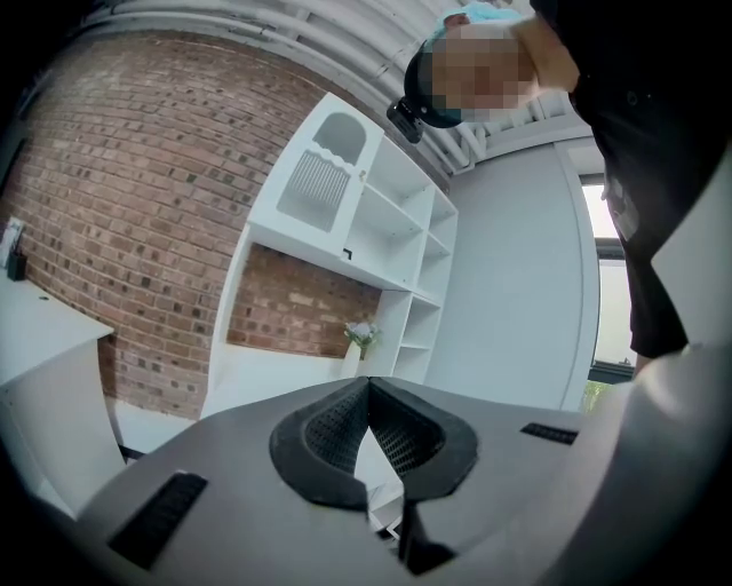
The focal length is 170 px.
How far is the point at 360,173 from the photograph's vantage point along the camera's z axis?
571 mm

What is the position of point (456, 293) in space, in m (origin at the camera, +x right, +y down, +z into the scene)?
(0.704, 0.023, 1.260)

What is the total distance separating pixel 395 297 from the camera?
34.72 inches

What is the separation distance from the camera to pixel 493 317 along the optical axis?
1.01 meters

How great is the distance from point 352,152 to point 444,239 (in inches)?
30.46

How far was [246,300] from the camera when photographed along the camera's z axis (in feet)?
2.16

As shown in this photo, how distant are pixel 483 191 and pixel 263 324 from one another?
1898 millimetres

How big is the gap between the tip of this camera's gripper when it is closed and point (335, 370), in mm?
814

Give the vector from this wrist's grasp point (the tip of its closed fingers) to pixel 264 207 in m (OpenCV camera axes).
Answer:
(-0.291, -0.284, 0.303)

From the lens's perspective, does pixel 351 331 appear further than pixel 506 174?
No

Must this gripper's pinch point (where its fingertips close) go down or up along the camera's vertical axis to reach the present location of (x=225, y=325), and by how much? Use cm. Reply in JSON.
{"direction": "down", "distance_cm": 6.8}

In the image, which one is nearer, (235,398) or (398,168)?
(235,398)

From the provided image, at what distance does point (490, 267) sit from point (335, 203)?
45.60 inches

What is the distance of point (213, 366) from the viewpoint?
1.207 ft

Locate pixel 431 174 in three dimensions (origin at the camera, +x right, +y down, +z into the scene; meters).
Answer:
(0.603, -1.079, 1.372)

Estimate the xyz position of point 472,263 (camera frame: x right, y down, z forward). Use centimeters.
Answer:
(82.5, -20.9, 121.3)

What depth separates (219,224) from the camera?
57.1 centimetres

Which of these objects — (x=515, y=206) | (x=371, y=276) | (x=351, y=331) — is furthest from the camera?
(x=515, y=206)

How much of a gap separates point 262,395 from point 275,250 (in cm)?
58.8

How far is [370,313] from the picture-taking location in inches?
41.00

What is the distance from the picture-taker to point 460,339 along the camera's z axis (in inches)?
45.27

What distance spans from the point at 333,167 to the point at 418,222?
1.546 feet

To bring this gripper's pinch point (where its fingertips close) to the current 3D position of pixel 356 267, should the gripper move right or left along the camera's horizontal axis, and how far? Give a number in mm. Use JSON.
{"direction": "left", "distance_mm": 46}

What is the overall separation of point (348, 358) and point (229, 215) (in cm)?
84.9

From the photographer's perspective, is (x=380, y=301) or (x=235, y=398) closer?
(x=235, y=398)

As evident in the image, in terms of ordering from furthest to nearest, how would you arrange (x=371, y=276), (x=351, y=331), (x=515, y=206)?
(x=515, y=206) → (x=351, y=331) → (x=371, y=276)

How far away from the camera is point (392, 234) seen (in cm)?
96.1
